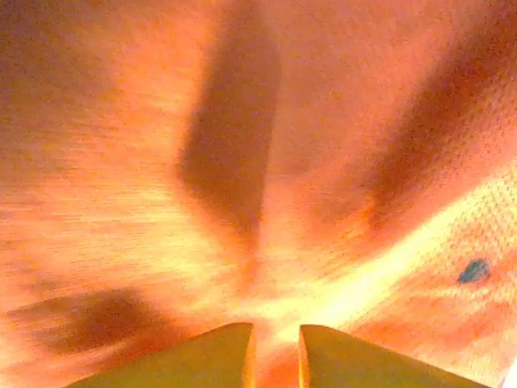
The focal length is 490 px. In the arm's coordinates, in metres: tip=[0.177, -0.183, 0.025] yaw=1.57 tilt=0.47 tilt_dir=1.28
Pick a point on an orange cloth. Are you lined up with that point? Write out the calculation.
Orange cloth: at (369, 59)
Going straight down, the gripper lands at: (241, 288)
Gap right in the picture ≈ 0.026 m
Gap up in the picture ≈ 0.048 m
Picture right, in the arm's axes = (cos(yaw), sin(yaw)) = (cos(1.57), sin(1.57)) = (0.001, 1.000)
Picture up, in the arm's axes = (-sin(yaw), cos(yaw)) = (-1.000, 0.001)
Move = gap right × picture right + gap up × picture up = 0.026 × (0.001, 1.000) + 0.048 × (-1.000, 0.001) = (-0.048, 0.026) m
Target = tip + move = (0.177, -0.183) + (-0.048, 0.026) = (0.129, -0.157) m
Distance to move = √((-0.048)² + 0.026²) = 0.055 m
Lined up (within 0.02 m)? 0.055 ≥ 0.02, so no
